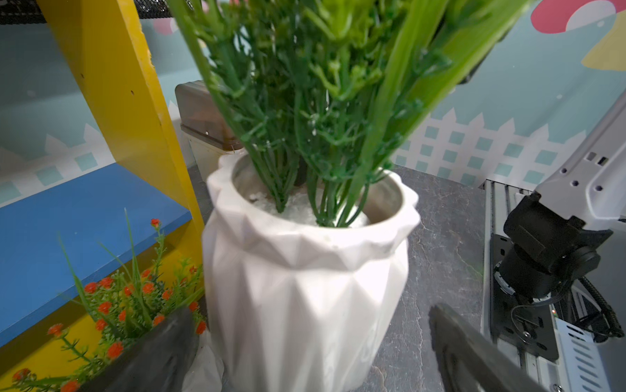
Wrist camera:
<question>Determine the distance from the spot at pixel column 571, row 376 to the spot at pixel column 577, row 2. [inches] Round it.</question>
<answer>22 inches</answer>
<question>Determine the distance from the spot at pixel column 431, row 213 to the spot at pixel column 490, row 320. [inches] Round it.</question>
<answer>8 inches</answer>
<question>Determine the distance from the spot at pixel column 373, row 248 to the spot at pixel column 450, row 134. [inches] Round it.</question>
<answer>26 inches</answer>
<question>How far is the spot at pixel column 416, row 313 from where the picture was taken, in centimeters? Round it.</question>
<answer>35 centimeters</answer>
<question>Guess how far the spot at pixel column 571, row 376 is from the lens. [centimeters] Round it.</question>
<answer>29 centimeters</answer>
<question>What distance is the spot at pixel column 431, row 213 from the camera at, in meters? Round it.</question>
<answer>0.51 meters</answer>
